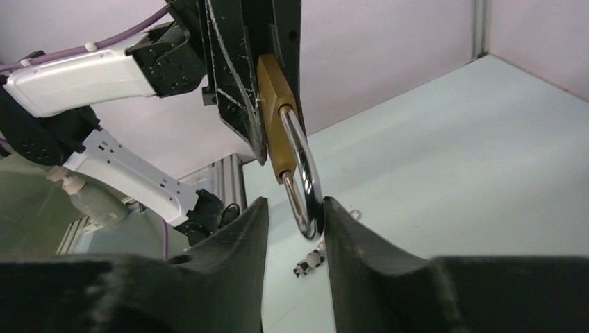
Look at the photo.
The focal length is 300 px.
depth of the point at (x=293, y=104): 6.2 inches
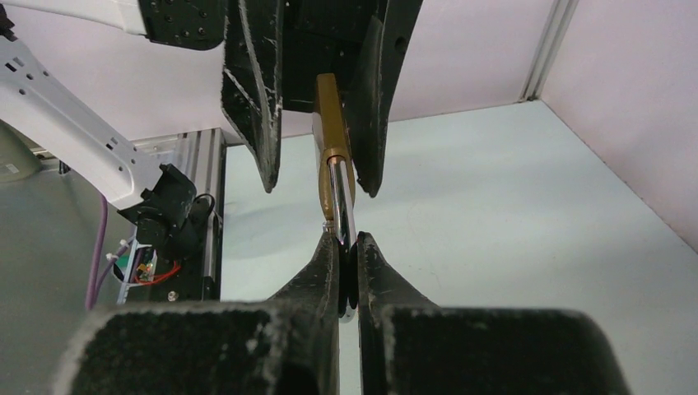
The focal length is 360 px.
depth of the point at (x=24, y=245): 22.5 inches
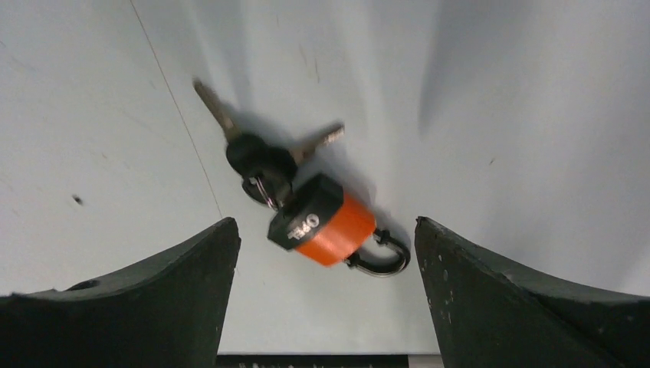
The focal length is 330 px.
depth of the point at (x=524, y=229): 7.5 inches
